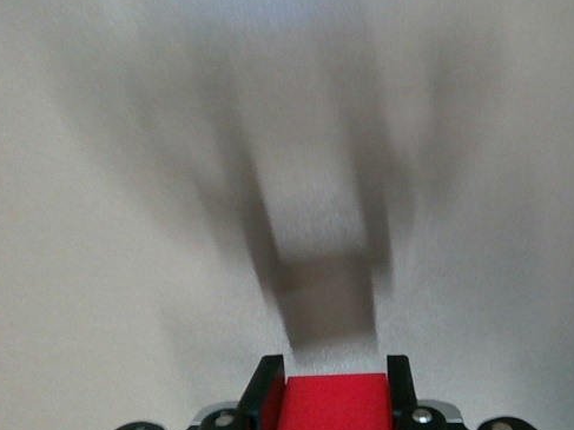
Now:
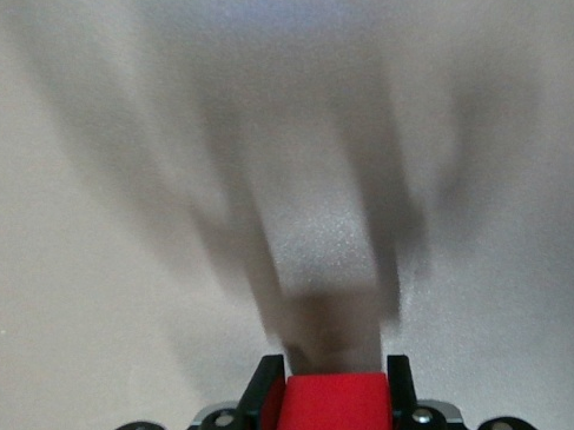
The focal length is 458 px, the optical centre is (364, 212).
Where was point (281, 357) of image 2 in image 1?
on the gripper
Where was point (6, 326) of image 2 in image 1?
out of view
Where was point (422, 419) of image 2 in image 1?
on the gripper
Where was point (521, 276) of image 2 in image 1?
out of view
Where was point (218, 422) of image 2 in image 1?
on the gripper
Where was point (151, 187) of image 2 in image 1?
out of view
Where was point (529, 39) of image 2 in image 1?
[540, 343]
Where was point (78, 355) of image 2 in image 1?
out of view
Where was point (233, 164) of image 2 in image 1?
hidden
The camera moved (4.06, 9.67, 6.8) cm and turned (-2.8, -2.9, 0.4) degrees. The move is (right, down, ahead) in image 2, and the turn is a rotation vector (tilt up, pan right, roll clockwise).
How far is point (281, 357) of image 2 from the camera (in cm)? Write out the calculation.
Same point in image 1: it moves with the camera, so can't triangulate
Estimated depth ≈ 16.0 cm
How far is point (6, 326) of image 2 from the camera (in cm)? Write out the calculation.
Same point in image 1: out of view, so can't triangulate
Estimated depth ≈ 15.9 cm
